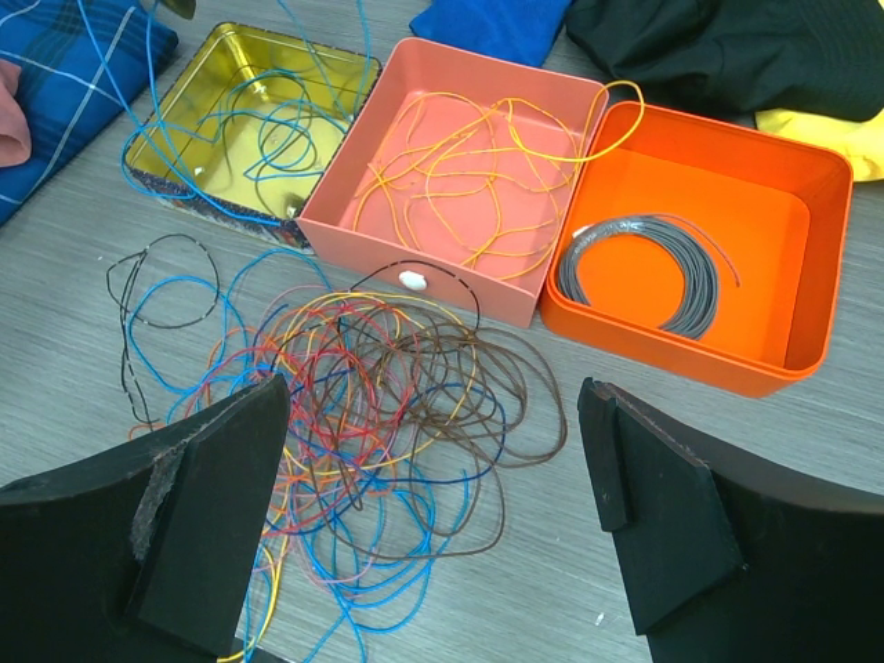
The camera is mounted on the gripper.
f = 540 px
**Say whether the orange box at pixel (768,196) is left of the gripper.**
no

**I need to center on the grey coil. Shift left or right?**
Right, no doubt.

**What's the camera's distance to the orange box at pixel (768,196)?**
Roughly 443mm.

